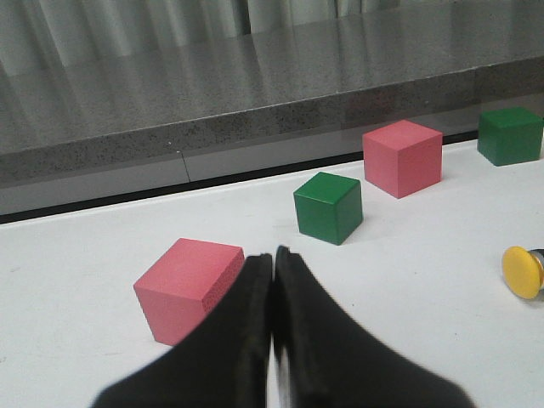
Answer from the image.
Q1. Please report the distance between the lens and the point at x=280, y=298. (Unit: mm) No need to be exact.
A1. 103 millimetres

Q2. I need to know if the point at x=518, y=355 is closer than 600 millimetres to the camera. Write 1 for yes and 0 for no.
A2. 1

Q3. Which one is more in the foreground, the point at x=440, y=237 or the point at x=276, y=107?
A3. The point at x=440, y=237

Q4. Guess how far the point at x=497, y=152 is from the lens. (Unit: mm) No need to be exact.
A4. 476 millimetres

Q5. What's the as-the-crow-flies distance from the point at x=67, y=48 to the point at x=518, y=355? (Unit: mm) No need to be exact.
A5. 1163 millimetres

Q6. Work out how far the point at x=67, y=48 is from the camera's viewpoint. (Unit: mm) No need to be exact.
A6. 1087 millimetres

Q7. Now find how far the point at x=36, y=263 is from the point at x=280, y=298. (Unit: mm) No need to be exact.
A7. 452 millimetres

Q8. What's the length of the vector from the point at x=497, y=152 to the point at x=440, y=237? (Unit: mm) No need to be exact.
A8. 156 millimetres

